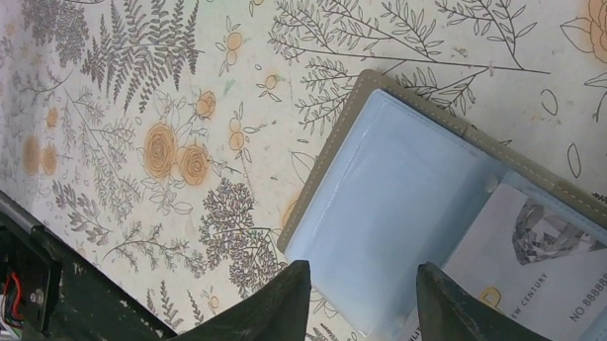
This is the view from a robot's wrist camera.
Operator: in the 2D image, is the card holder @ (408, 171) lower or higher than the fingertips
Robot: higher
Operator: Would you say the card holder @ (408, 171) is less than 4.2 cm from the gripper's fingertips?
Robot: nope
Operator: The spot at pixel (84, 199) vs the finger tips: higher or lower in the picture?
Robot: higher
